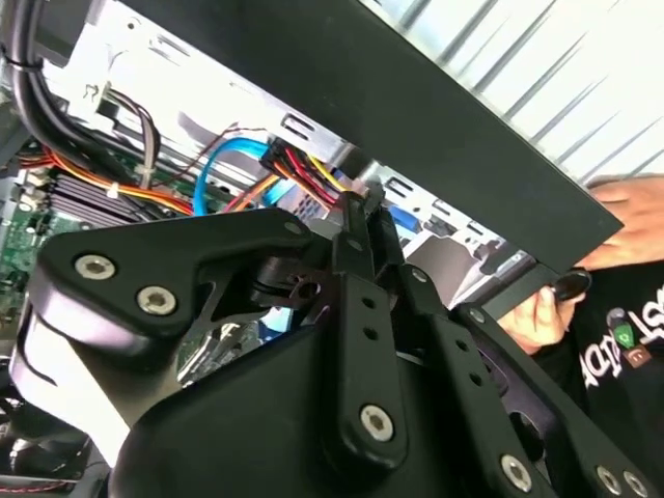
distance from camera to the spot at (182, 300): 7.4 centimetres.
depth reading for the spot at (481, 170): 15.5 centimetres.
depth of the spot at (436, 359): 9.2 centimetres.
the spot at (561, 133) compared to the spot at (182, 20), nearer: The spot at (182, 20).
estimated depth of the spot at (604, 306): 60.1 centimetres.
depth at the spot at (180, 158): 32.1 centimetres.
